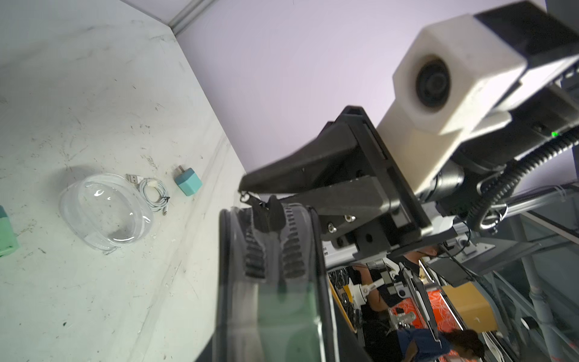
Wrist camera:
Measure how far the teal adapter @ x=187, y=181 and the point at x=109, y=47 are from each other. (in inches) 12.0in
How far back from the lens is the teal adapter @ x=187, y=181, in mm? 436mm
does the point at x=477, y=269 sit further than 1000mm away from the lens No
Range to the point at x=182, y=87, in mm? 602mm
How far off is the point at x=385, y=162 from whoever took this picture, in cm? 14.1cm
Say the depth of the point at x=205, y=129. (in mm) 623mm
